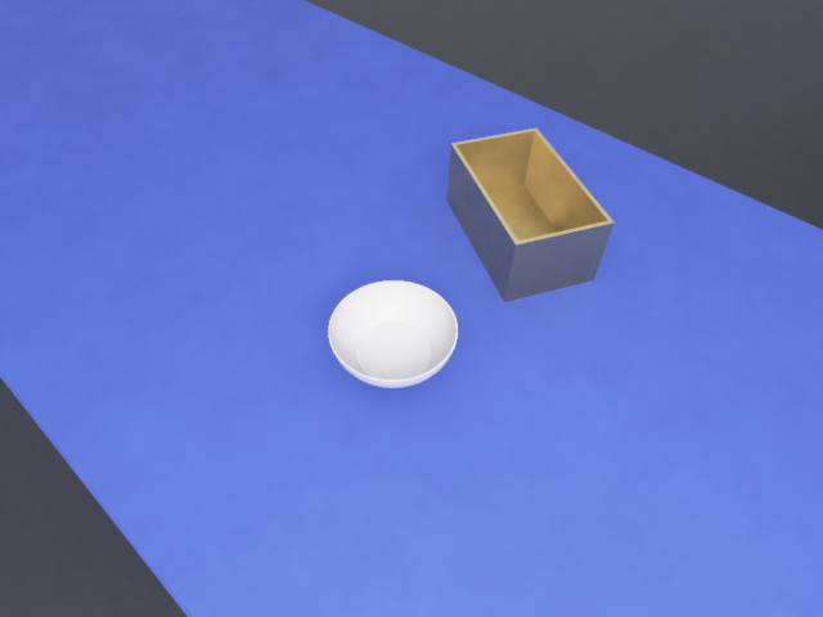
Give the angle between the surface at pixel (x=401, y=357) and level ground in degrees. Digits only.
0
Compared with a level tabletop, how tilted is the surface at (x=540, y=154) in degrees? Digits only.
90
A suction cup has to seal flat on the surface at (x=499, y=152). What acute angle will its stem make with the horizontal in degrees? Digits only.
0
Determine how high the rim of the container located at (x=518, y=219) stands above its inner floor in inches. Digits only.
2.3
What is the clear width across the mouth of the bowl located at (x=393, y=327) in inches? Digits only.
3.4
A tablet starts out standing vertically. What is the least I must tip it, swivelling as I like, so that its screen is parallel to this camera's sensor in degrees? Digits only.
49
